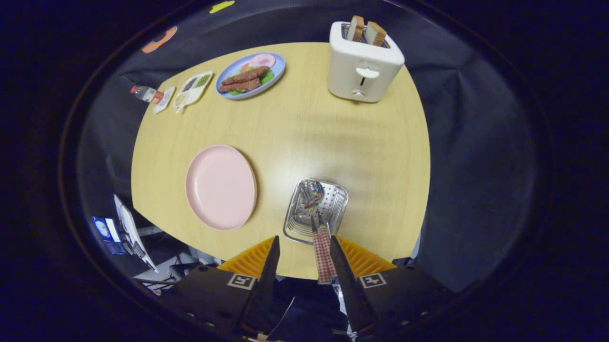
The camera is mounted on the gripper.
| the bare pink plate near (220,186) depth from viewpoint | 31 centimeters |
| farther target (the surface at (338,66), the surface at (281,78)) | the surface at (281,78) |
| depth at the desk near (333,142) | 30 centimeters |
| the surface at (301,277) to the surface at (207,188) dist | 34 centimeters |
